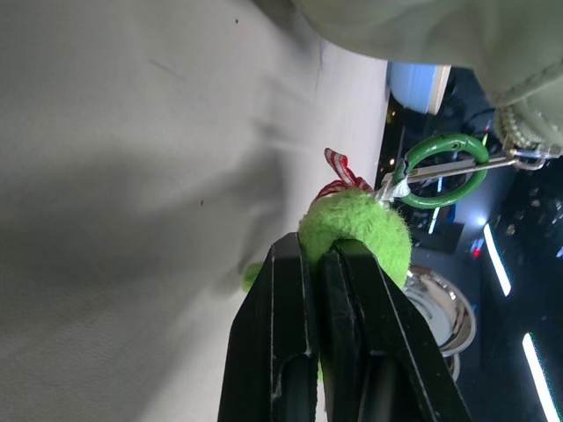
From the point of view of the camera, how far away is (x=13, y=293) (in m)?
0.06

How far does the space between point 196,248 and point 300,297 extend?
4.5 centimetres

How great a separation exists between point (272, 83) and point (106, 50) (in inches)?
2.93

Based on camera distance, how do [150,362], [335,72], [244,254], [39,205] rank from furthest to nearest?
[335,72]
[244,254]
[150,362]
[39,205]

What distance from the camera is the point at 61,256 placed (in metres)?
0.06

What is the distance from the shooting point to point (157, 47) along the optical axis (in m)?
0.07

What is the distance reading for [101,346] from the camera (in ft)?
0.24

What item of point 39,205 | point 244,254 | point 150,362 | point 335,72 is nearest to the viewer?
point 39,205

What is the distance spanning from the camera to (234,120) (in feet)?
0.36

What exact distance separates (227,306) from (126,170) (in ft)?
0.22

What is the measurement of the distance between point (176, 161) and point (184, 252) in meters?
0.03

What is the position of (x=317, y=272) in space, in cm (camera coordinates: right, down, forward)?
(1.0, 1.5, 8.4)

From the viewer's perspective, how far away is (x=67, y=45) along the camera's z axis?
59 mm

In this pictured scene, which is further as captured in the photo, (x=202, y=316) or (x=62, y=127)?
(x=202, y=316)

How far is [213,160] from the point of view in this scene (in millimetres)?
103

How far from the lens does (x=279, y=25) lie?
0.12 meters

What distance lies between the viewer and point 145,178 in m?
0.08

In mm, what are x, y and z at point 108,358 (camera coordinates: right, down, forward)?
(-37, 33, 76)

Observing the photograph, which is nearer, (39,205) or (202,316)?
(39,205)

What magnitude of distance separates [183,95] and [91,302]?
52 millimetres

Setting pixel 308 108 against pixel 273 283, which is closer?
pixel 273 283

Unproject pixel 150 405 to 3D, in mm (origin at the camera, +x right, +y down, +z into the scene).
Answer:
(-33, 52, 90)

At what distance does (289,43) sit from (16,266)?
0.12 metres
